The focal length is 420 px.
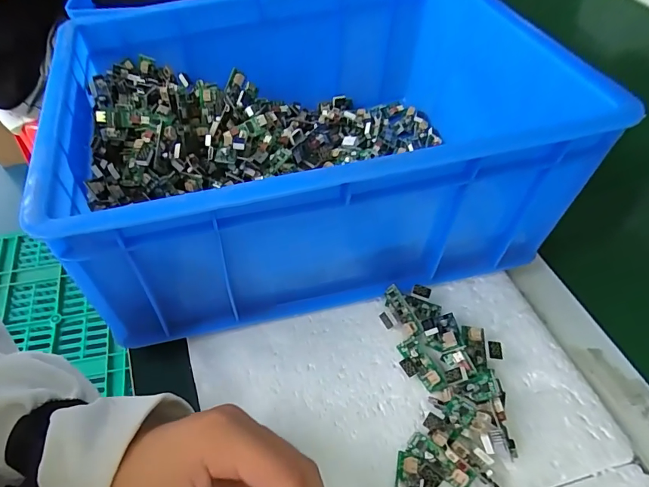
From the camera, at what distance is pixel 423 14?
0.43m

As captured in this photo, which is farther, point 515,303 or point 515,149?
point 515,303

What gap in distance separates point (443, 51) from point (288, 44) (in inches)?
6.26

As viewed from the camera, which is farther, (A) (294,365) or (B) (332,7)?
(B) (332,7)

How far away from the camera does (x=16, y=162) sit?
131.0cm

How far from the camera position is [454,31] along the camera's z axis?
448mm

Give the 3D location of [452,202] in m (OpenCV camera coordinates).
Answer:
(0.075, -0.022, 0.273)

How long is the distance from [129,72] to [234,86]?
9.0 cm

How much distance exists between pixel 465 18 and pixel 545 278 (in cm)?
25.3

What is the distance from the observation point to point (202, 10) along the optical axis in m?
0.37

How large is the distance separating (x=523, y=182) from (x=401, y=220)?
0.241ft

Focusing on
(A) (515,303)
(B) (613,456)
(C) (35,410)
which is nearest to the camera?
(C) (35,410)

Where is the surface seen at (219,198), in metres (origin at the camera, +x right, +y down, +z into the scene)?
(-0.054, -0.021, 0.211)

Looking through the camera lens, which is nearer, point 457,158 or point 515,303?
point 457,158

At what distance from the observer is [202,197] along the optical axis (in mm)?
210

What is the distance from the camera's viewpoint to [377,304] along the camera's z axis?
32.2cm

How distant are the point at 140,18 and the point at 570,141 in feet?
1.08

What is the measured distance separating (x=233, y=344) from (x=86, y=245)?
127 millimetres

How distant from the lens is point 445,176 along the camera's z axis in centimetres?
25.1

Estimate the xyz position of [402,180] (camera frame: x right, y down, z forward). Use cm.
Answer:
(4.0, -3.2, 23.9)

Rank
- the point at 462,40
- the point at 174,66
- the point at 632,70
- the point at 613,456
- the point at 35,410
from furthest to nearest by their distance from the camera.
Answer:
1. the point at 632,70
2. the point at 462,40
3. the point at 174,66
4. the point at 613,456
5. the point at 35,410

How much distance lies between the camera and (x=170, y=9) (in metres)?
0.36

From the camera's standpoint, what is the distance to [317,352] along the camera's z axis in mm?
295
